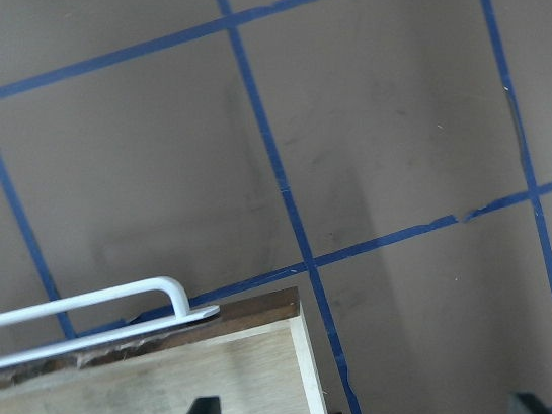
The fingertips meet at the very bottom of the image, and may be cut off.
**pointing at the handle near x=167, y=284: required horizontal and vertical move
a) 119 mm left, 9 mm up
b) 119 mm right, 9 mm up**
a

